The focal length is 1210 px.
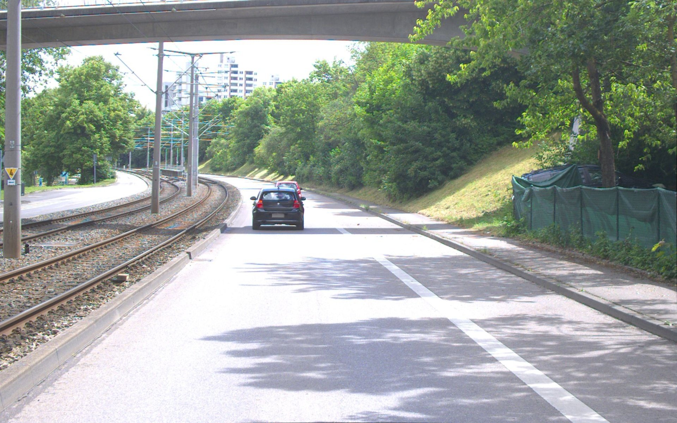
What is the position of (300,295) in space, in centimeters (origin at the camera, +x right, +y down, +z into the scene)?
(-51, 128, 1747)

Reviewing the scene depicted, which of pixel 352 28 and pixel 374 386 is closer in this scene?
pixel 374 386

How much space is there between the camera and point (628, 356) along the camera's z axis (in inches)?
454

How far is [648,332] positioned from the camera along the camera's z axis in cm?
1337

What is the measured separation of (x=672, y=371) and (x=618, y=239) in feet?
39.6

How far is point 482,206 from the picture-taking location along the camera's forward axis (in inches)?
1883

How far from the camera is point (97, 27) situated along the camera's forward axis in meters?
41.4

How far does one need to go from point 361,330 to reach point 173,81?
4249 cm

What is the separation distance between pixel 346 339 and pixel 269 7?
2833 centimetres

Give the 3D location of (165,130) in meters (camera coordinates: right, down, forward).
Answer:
(-7.69, -3.41, 54.44)

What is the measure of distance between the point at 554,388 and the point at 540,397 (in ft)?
1.76

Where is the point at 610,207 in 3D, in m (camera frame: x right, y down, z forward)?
(5.18, 0.00, 22.82)

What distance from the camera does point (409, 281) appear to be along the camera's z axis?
20027 millimetres

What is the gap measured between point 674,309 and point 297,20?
28258 mm

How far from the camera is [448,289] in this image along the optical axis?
744 inches

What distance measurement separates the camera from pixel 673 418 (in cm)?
827

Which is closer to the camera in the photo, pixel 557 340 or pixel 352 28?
pixel 557 340

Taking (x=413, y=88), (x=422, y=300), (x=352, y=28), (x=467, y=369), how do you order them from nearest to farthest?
(x=467, y=369) < (x=422, y=300) < (x=352, y=28) < (x=413, y=88)

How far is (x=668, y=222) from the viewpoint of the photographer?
19072mm

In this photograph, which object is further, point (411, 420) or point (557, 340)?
point (557, 340)

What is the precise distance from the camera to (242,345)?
12268 mm

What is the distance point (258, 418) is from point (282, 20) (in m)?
34.1

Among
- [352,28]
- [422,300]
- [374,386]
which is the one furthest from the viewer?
[352,28]
